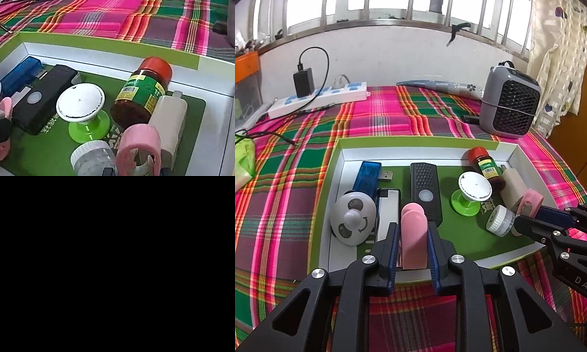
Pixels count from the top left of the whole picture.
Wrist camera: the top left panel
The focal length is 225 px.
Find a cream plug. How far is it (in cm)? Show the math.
Location: (172, 122)
Edges: (148, 123), (182, 132)
Apparent size = √((182 - 148)² + (132 - 123)²) = 35 px
True size ≈ 2.1 cm
Depth = focal length · true size / apparent size = 225 · 2.1 / 35 = 13.5 cm
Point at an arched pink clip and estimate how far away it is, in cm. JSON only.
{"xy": [139, 144], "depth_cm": 10.6}
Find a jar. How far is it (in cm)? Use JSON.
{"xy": [92, 162], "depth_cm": 12.6}
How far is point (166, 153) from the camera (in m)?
0.122
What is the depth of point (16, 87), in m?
0.197
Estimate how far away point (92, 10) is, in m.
0.312
